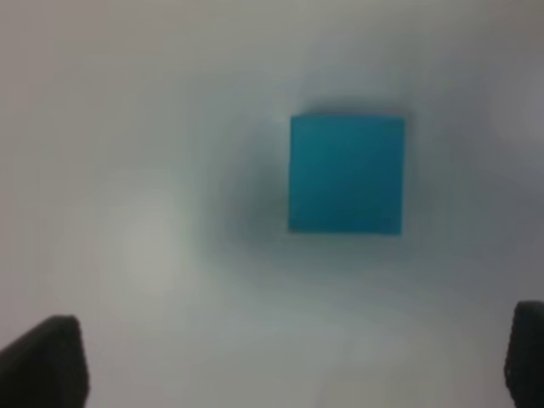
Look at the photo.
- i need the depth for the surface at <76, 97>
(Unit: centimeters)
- Around 20.8 cm.
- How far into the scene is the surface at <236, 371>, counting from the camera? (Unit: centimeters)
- Maybe 21.3 cm.
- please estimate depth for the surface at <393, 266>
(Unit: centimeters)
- 20.6 cm from the camera.
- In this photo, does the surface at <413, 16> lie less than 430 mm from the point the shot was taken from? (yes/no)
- Yes
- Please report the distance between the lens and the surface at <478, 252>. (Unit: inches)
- Estimated at 8.0 in.
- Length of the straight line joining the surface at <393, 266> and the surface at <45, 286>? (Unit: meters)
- It's about 0.143 m.
